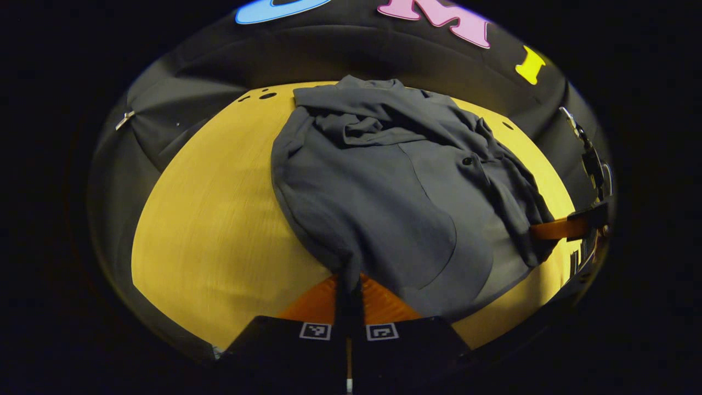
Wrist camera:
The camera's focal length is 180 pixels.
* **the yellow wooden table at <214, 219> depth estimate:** 16 cm
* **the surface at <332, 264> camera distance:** 14 cm
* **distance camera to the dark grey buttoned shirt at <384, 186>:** 19 cm
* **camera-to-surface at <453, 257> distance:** 14 cm
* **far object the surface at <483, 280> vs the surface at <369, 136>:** The surface at <369, 136>
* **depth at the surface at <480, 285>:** 12 cm
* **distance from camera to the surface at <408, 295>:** 12 cm
